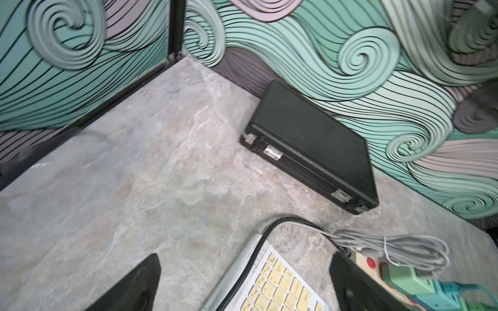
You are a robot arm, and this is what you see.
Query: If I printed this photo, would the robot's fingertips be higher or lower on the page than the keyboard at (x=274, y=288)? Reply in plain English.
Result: In the photo, the robot's fingertips appear higher than the keyboard at (x=274, y=288).
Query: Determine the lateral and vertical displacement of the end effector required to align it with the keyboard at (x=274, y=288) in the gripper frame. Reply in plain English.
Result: 4.0 cm to the right and 17.5 cm down in the gripper frame.
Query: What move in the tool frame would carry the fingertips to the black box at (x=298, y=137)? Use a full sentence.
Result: Go 10.7 cm to the right, 3.5 cm down and 26.9 cm forward.
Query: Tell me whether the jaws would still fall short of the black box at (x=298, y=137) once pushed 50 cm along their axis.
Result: no
